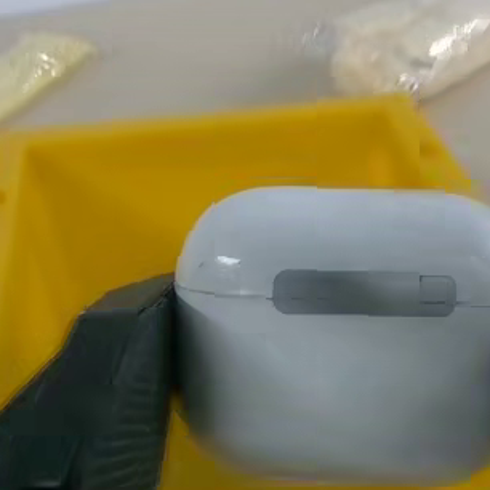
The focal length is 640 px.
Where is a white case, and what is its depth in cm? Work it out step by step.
Pixel: (353, 327)
Edge pixels: (347, 483), (358, 189)
Span in pixels = √((358 - 347)² + (483 - 189)²) = 294 px
Real span ≈ 4.1 cm
Distance from the camera = focal length × real span / span in pixels = 640 × 4.1 / 294 = 8.9 cm
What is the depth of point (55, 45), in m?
0.396
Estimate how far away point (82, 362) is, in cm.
6.7
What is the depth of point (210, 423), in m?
0.090
